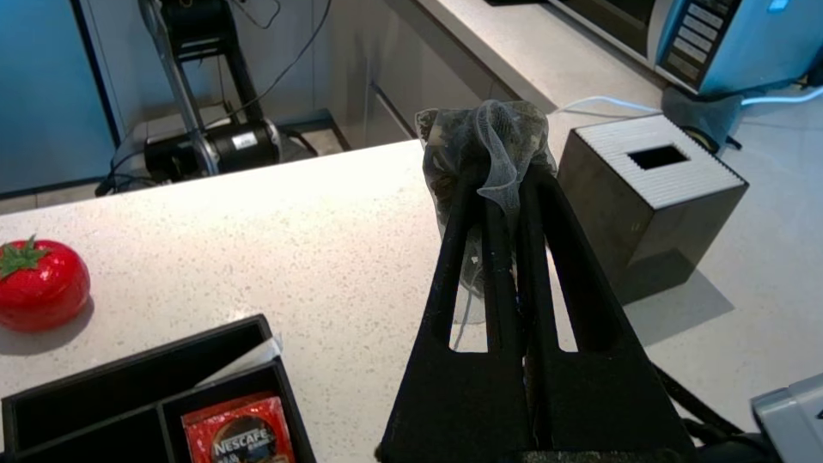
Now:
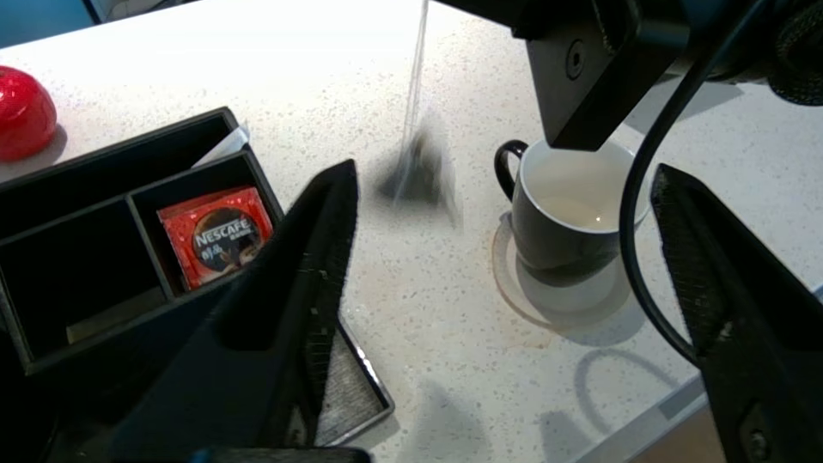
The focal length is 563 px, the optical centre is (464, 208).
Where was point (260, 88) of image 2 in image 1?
[285, 270]
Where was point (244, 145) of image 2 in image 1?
[275, 356]
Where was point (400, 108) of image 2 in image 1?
[415, 302]
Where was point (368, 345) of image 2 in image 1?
out of view
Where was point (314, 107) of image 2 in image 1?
[334, 295]
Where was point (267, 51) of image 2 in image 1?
[294, 231]
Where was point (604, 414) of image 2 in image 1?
out of view
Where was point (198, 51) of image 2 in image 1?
[229, 225]
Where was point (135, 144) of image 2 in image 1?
[172, 349]
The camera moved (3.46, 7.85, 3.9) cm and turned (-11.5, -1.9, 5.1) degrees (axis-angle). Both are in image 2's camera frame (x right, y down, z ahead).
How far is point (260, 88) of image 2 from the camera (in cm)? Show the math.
In image 1: (285, 270)
Lens distortion: small
With the camera's turn undone = (285, 270) rotated by (11.5, 1.9, -5.1) degrees = (307, 171)
Parallax in y = 171 - 88 = 83 px
Pixels from centre = 171 - 208 = -37 px
Depth = (focal length * move down - pixels from centre * move ahead) / parallax = (563 * 7.85 - (-37) * 3.9) / 83 = (4419.55 - (-144.3)) / 83 = 4563.85 / 83 = 55.0 cm
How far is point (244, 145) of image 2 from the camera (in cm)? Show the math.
In image 1: (275, 356)
Lens distortion: small
With the camera's turn undone = (275, 356) rotated by (11.5, 1.9, -5.1) degrees = (310, 254)
Parallax in y = 254 - 145 = 109 px
Pixels from centre = 254 - 208 = 46 px
Depth = (focal length * move down - pixels from centre * move ahead) / parallax = (563 * 7.85 - 46 * 3.9) / 109 = (4419.55 - 179.4) / 109 = 4240.15 / 109 = 38.9 cm
